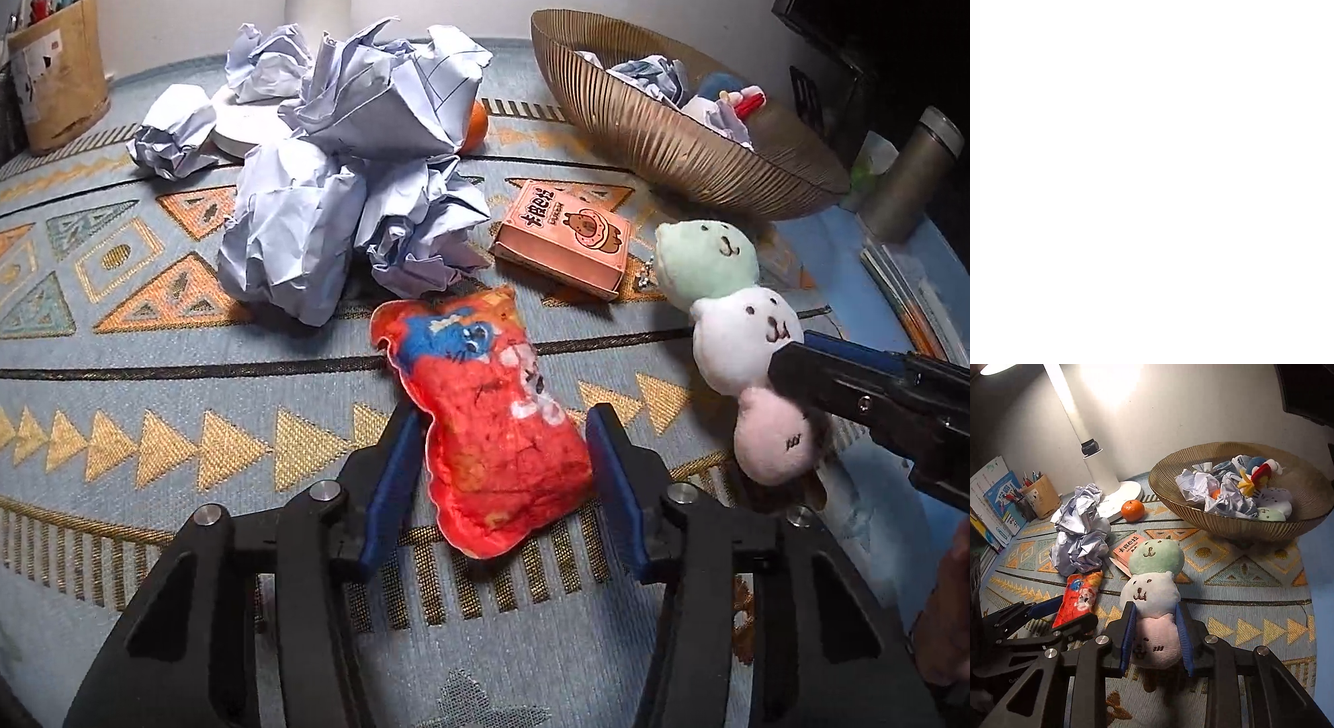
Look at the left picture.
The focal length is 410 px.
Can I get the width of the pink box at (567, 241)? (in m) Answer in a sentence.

For the pink box at (567, 241), the width is 0.054 meters.

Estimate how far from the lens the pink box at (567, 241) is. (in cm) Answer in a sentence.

The z-distance from the camera to the pink box at (567, 241) is 16.9 centimeters.

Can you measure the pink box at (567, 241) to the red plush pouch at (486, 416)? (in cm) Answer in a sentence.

Going straight from the pink box at (567, 241) to the red plush pouch at (486, 416) covers 8.7 centimeters.

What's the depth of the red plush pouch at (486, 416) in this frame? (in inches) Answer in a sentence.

Seen from the camera, the red plush pouch at (486, 416) lies at a depth of 4.4 inches.

